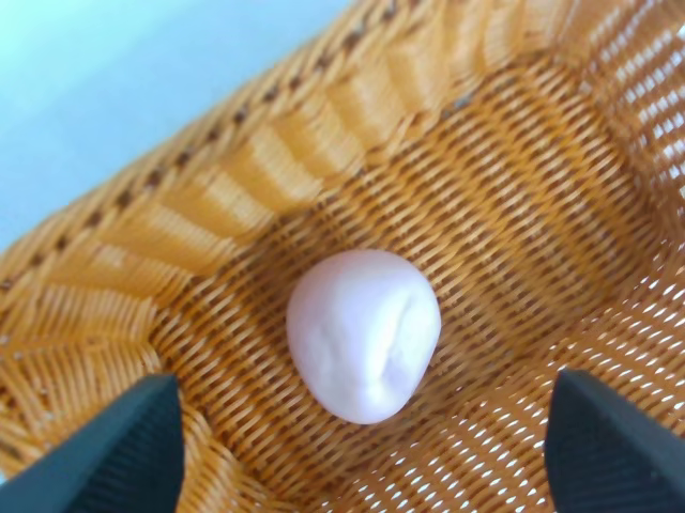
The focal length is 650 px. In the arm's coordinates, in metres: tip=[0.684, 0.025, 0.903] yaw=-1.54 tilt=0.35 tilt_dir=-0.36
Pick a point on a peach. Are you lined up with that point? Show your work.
Peach: pixel (364, 335)
Spot straight below the gripper: (312, 314)
Gap right in the picture ≈ 0.018 m
Gap up in the picture ≈ -0.007 m
Picture right, in the arm's axes = (cos(yaw), sin(yaw)) = (cos(-1.54), sin(-1.54)) = (0.031, -1.000)
Picture up, in the arm's axes = (-sin(yaw), cos(yaw)) = (1.000, 0.031)
Move = gap right · picture right + gap up · picture up = 0.018 · (0.031, -1.000) + (-0.007) · (1.000, 0.031) = (-0.006, -0.018) m
Target = tip + move = (0.684, 0.025) + (-0.006, -0.018) = (0.678, 0.007) m
Length of the move = √((-0.006)² + (-0.018)²) = 0.019 m
Lined up (within 0.02 m)? 0.019 < 0.02, so yes
